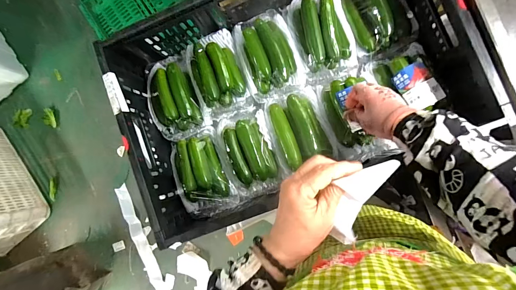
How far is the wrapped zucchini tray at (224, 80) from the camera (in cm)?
59.1
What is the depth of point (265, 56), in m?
0.549
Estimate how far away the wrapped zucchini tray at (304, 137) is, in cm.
56.3
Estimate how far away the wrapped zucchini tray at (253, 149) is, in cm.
58.3
